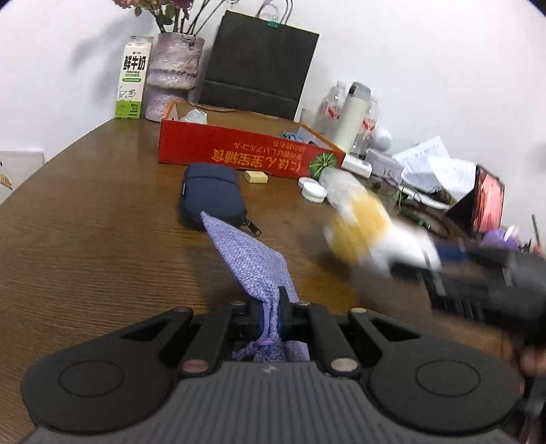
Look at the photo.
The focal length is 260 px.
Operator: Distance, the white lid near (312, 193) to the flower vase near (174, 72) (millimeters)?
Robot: Just about 458 millimeters.
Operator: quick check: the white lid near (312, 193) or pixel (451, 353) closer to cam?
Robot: That would be pixel (451, 353).
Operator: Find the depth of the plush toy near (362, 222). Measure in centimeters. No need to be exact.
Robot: 23 centimeters from the camera.
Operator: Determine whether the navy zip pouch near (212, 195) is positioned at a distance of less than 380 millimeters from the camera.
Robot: yes
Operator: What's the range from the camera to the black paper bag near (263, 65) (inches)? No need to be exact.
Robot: The depth is 22 inches.
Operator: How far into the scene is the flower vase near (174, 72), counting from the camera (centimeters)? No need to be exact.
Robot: Somewhere near 51 centimeters.
